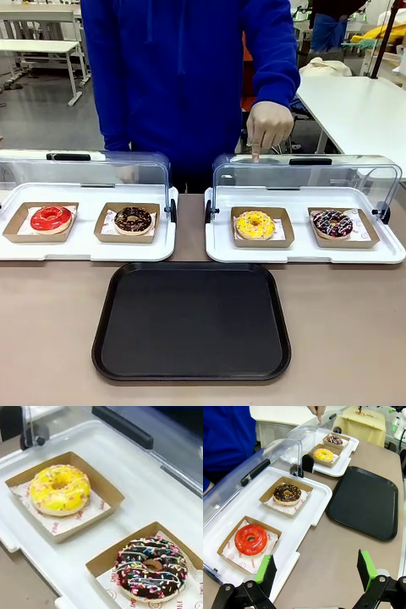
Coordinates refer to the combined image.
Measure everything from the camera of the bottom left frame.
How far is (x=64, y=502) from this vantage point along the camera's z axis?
0.540 meters

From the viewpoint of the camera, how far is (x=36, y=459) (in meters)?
0.649

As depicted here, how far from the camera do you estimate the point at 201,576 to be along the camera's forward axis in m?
0.471

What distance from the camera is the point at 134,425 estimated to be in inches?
15.71

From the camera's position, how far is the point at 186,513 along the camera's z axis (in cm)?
58.2

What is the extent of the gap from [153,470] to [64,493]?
0.583 feet

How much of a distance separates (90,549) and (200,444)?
0.213m

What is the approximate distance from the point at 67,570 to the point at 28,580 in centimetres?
5.5

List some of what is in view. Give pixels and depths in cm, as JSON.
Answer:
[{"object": "yellow donut", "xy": [60, 489], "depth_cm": 56.8}]

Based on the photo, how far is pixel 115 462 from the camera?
66.0 cm

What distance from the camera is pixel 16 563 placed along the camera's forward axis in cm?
50.6

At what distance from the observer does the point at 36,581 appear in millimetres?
488

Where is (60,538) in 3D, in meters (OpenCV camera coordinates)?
(-0.058, 0.043, 0.520)

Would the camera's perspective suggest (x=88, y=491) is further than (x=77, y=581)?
Yes

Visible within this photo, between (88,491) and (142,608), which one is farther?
(88,491)

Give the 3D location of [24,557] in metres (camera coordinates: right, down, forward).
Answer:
(-0.109, 0.071, 0.514)

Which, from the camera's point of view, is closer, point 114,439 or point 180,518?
point 180,518

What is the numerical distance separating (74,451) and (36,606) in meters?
0.272
